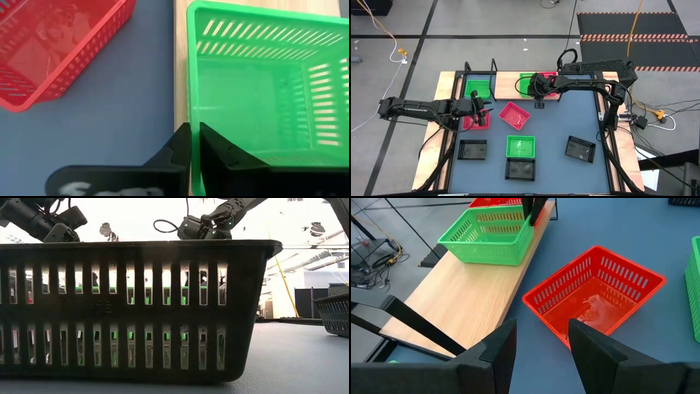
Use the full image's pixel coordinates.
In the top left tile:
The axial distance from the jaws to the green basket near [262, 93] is 3 inches.
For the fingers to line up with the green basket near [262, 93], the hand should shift 3 inches to the right.
